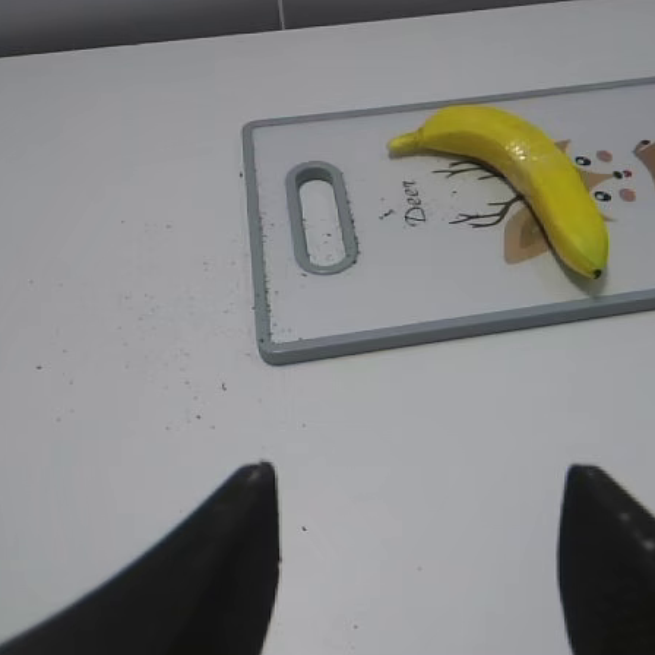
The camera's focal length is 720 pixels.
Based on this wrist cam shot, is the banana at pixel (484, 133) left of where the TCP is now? no
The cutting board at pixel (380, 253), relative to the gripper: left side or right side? left
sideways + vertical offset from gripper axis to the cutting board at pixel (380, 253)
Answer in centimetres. 2.0 to the left; 4.3 down
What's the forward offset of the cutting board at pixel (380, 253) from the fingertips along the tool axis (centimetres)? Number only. 34.6
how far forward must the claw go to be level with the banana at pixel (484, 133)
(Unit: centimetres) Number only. 40.3
